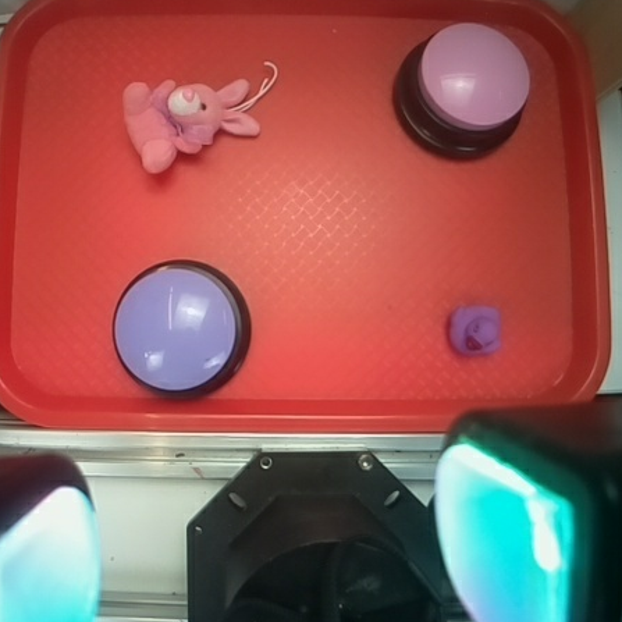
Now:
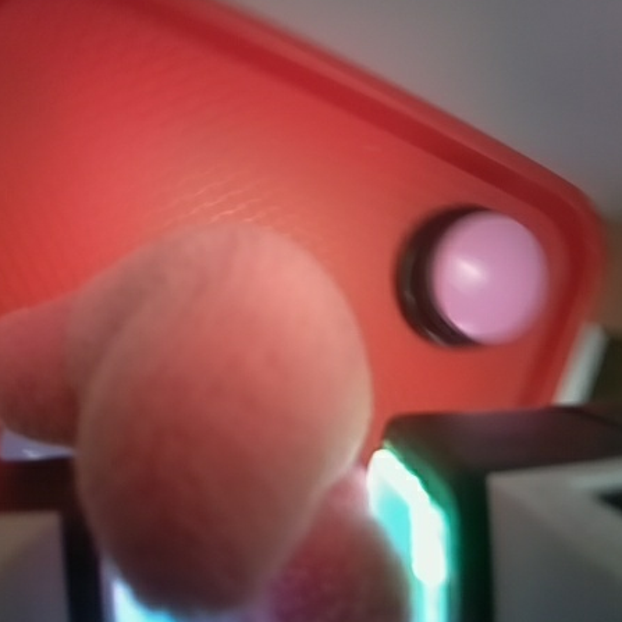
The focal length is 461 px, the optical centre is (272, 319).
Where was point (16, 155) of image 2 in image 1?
[76, 143]
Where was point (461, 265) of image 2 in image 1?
[445, 72]
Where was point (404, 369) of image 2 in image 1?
[446, 192]
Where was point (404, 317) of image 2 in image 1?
[427, 151]
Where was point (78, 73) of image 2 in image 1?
[100, 71]
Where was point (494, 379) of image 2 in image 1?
[535, 173]
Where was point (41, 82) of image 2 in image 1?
[77, 88]
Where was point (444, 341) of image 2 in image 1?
[467, 148]
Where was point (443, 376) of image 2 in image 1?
[485, 186]
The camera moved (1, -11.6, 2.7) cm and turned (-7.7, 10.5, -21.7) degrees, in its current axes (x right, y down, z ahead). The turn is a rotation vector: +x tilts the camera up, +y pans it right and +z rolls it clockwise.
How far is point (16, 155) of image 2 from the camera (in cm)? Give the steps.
In image 1: (76, 143)
Lens distortion: too large to triangulate
Depth by eye: about 22.0 cm
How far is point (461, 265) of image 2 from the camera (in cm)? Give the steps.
In image 1: (445, 72)
Lens distortion: too large to triangulate
Depth by eye: about 24.3 cm
